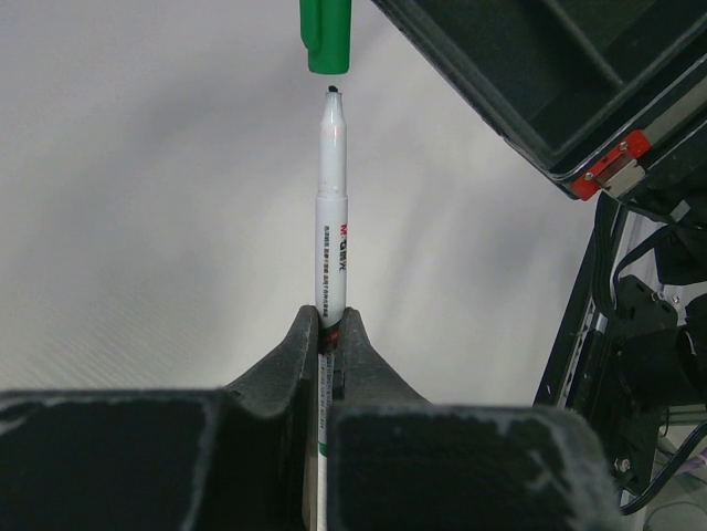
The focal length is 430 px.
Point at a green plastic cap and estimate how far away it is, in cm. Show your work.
Pixel: (325, 19)
Edges: (302, 37), (349, 37)
Size in the image = 349 - 302 = 47 px
Physical size ≈ 1.2 cm
Distance = focal length × physical size / size in the image = 430 × 1.2 / 47 = 11.0 cm
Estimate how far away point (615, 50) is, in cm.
10.1
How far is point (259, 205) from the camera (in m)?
0.33
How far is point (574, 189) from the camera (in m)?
0.11
